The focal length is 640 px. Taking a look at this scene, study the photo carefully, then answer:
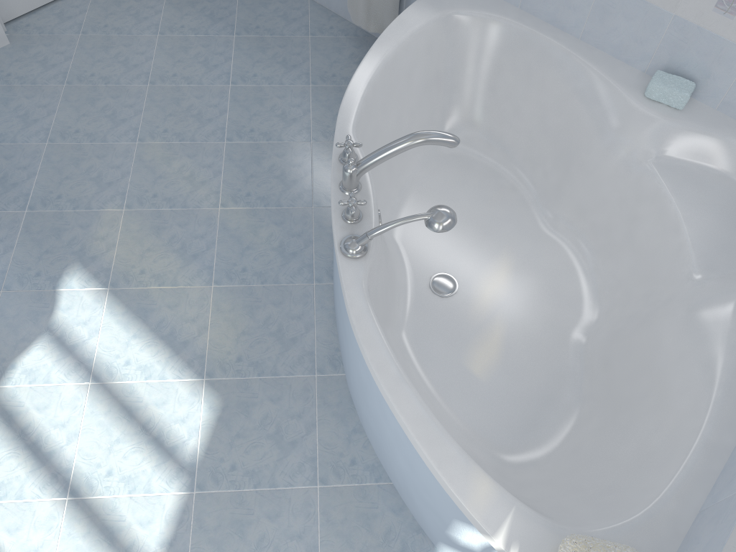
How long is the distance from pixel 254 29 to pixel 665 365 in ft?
7.27

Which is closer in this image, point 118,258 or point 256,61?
point 118,258

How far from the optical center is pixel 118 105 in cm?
255

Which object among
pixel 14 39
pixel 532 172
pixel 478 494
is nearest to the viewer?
pixel 478 494

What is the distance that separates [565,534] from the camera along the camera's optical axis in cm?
128

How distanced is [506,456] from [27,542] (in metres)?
1.28

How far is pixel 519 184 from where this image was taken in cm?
238

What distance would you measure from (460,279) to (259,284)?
2.19 feet

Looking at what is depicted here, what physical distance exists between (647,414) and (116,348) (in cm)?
152

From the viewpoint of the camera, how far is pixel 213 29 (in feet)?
9.36

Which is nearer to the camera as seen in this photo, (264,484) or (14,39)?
(264,484)

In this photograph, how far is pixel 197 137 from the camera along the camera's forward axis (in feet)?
8.10

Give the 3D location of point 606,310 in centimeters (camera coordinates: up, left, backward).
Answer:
(-11, -77, -206)

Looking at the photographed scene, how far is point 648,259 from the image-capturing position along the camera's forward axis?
77.7 inches

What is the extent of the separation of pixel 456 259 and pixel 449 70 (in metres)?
0.74

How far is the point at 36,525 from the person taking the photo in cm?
166

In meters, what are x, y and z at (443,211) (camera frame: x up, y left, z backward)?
(0.16, -0.18, -1.55)

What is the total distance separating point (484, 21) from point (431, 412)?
1.52m

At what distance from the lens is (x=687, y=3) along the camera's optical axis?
190 cm

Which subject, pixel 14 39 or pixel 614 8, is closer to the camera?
pixel 614 8

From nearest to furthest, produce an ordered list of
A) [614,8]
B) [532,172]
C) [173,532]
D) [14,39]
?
[173,532] → [614,8] → [532,172] → [14,39]

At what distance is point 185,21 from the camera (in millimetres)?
2872

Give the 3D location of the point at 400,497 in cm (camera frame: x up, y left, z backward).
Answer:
(-61, -9, -174)
